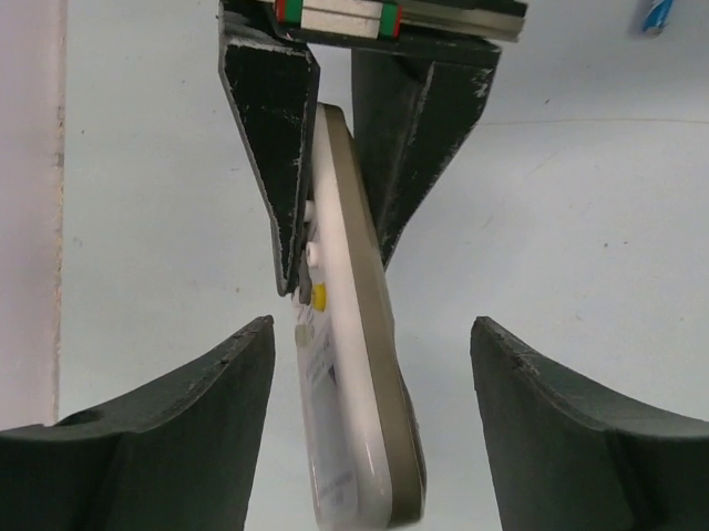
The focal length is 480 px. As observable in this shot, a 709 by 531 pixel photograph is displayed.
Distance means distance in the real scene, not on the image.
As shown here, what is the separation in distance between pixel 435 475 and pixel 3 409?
478 mm

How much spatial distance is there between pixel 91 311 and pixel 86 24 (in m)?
0.297

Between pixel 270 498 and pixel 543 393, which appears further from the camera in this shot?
pixel 270 498

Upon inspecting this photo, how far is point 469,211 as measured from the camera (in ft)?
1.071

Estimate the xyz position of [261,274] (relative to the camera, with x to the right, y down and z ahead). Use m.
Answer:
(-0.078, 0.008, 0.412)

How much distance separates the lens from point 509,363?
0.104m

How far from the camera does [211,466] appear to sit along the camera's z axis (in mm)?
97

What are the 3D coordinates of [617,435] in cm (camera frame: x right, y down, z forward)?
(3.5, 2.2, 6.1)

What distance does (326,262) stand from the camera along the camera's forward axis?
13.3 centimetres

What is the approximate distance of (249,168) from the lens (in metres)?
0.412

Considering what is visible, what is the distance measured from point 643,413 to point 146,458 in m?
0.078

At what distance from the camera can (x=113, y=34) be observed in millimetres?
480

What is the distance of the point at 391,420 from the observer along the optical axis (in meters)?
0.107

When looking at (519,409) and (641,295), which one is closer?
(519,409)

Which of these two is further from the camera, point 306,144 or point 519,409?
point 306,144

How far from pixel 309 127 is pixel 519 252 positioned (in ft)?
0.731

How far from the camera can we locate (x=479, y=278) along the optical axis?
0.326 meters

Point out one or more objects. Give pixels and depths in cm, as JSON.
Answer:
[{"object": "remote control", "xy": [349, 365], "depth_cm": 11.8}, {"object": "table", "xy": [626, 278], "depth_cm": 28.4}]
